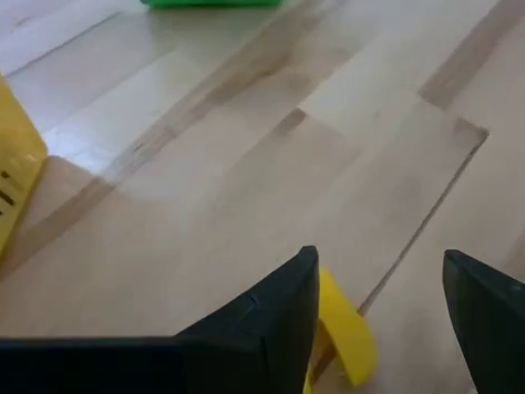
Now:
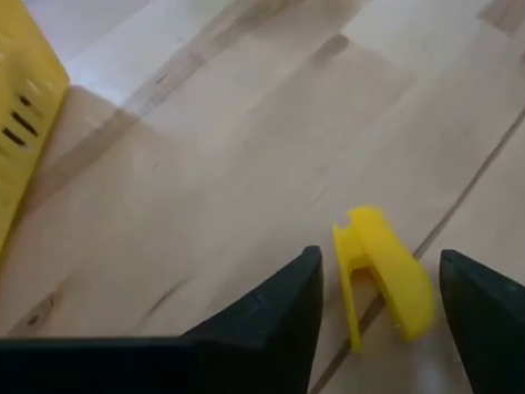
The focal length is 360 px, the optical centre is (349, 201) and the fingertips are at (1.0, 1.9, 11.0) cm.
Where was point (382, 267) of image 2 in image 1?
[331, 321]
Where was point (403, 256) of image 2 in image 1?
[350, 311]
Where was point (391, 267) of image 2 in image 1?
[339, 320]
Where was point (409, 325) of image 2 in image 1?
[353, 373]
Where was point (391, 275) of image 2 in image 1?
[337, 328]
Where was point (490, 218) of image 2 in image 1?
[426, 273]
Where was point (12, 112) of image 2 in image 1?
out of view
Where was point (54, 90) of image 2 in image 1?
[33, 162]
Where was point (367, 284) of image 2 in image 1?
[320, 336]
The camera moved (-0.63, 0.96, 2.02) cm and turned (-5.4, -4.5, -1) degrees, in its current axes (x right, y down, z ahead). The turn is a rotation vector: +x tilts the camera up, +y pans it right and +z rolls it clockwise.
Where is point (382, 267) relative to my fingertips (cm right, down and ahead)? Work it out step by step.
Match in image 1: (331, 321)
Lens distortion: small
With the camera's turn undone = (331, 321) rotated by (5.4, 4.5, 1) degrees = (358, 284)
Disparity in x = 358 - 382 = -24 px
Pixels from centre = 358 - 349 = 9 px
Depth = (focal length * move right - pixels from centre * move ahead) / disparity = (360 * (-0.63) - 9 * 2.02) / (-24) = (-226.8 - 18.18) / (-24) = -244.98 / (-24) = 10.2 cm
Right of the camera = (x - centre x) * depth / focal length = (382 - 349) * 10.2 / 360 = 0.9 cm
Down from the camera = (y - centre y) * depth / focal length = (267 - 201) * 10.2 / 360 = 1.9 cm
Offset = (right, down, depth) - fingertips = (0.9, 1.9, 10.2) - (1.0, 1.9, 11.0) = (-0.1, 0.0, -0.8) cm
Would closing now pinch that exact spot? yes
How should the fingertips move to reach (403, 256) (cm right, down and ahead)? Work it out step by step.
Match in image 1: (350, 311)
Lens distortion: small
With the camera's turn undone = (350, 311) rotated by (5.4, 4.5, 1) degrees = (376, 275)
Disparity in x = 376 - 403 = -27 px
Pixels from centre = 376 - 349 = 27 px
Depth = (focal length * move right - pixels from centre * move ahead) / disparity = (360 * (-0.63) - 27 * 2.02) / (-27) = (-226.8 - 54.54) / (-27) = -281.34 / (-27) = 10.4 cm
Right of the camera = (x - centre x) * depth / focal length = (403 - 349) * 10.4 / 360 = 1.6 cm
Down from the camera = (y - centre y) * depth / focal length = (256 - 201) * 10.4 / 360 = 1.6 cm
Offset = (right, down, depth) - fingertips = (1.6, 1.6, 10.4) - (1.0, 1.9, 11.0) = (0.6, -0.3, -0.6) cm
Would closing now pinch that exact spot? yes
